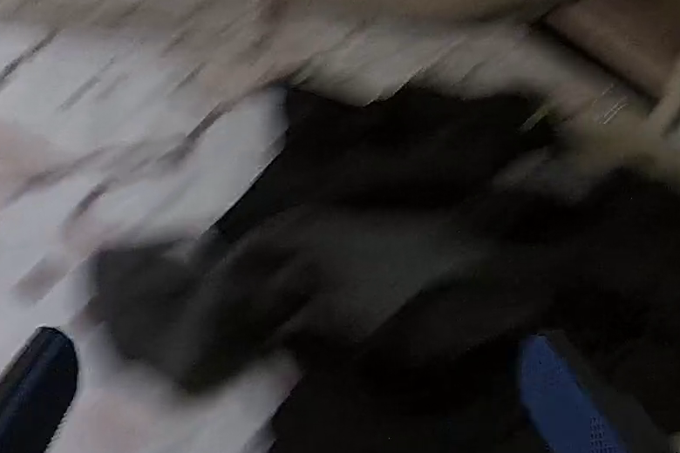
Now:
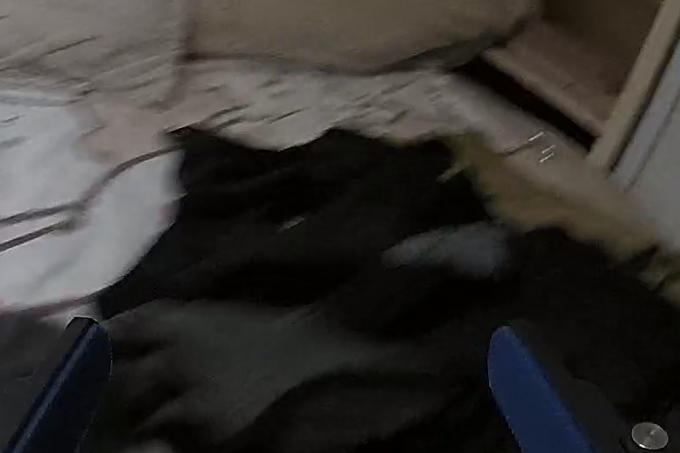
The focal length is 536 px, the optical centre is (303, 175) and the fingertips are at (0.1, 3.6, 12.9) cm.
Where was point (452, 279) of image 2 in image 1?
[548, 204]
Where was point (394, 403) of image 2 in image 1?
[503, 311]
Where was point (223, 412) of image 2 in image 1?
[357, 316]
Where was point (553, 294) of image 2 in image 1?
[630, 226]
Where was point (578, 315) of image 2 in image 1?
[654, 245]
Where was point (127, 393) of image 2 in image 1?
[255, 308]
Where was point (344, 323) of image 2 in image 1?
[469, 230]
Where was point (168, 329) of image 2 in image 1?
[303, 241]
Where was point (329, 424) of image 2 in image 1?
[446, 329]
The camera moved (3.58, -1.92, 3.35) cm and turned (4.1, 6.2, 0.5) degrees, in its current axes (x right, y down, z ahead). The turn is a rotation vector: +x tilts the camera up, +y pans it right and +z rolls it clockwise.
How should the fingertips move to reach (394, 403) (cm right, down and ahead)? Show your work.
In image 1: (503, 311)
Lens distortion: too large to triangulate
Depth by eye: about 23.9 cm
Right of the camera: about 4.4 cm
Down from the camera: about 11.0 cm
From the fingertips = (right, down, depth) - fingertips = (4.4, 11.0, 23.9) - (0.1, 3.6, 12.9) = (4.3, 7.4, 11.0) cm
If I closed now, would that point be between the fingertips? no
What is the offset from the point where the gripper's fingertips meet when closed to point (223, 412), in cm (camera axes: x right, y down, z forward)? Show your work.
In image 1: (357, 316)
Lens distortion: too large to triangulate
Depth by eye: about 23.1 cm
Right of the camera: about -3.7 cm
Down from the camera: about 11.1 cm
From the fingertips = (right, down, depth) - fingertips = (-3.7, 11.1, 23.1) - (0.1, 3.6, 12.9) = (-3.8, 7.5, 10.2) cm
If I closed now, would that point be between the fingertips? no
